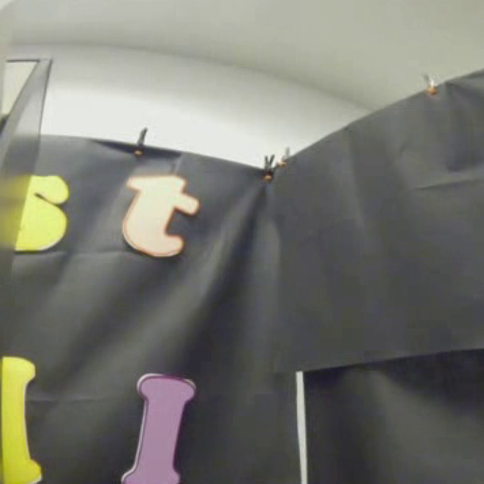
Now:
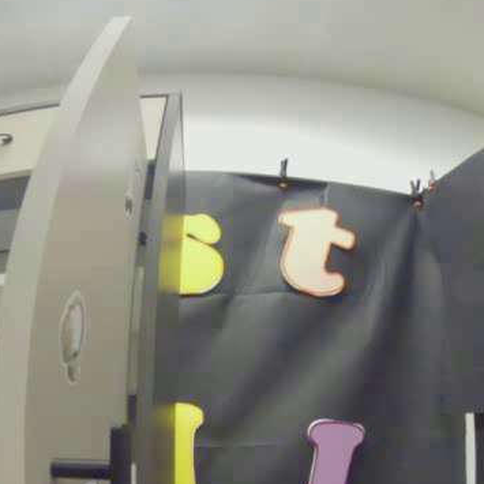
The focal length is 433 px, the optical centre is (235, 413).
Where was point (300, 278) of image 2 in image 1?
[139, 239]
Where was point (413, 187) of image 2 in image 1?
[267, 162]
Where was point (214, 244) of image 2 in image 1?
[60, 204]
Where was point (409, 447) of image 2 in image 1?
[240, 403]
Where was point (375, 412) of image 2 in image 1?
[208, 369]
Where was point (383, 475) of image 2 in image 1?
[216, 431]
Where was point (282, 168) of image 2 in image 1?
[141, 136]
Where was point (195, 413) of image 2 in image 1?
[26, 367]
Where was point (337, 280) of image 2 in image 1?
[176, 242]
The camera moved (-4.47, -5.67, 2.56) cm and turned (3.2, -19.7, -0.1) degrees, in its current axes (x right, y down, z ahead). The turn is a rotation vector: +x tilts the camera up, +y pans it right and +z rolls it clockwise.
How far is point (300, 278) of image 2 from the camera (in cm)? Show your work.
Match in image 1: (139, 239)
Lens distortion: too large to triangulate
Depth by eye ~ 94.8 cm
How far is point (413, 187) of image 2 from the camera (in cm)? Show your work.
Match in image 1: (267, 162)
Lens distortion: too large to triangulate
Depth by eye ~ 96.1 cm
